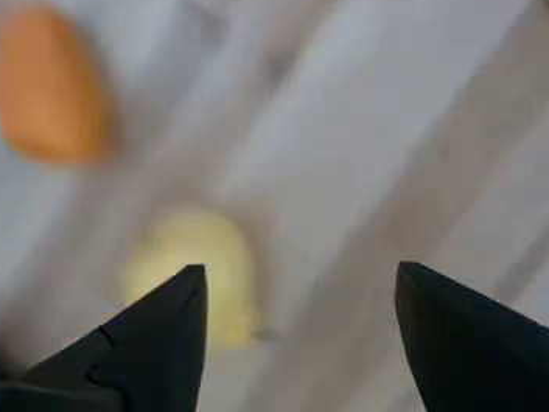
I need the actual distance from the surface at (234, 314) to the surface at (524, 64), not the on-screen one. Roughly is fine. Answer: 9 inches
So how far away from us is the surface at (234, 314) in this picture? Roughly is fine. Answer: 11 inches
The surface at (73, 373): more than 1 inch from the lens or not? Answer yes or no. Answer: Yes
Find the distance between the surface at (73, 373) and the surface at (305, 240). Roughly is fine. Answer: 10 inches
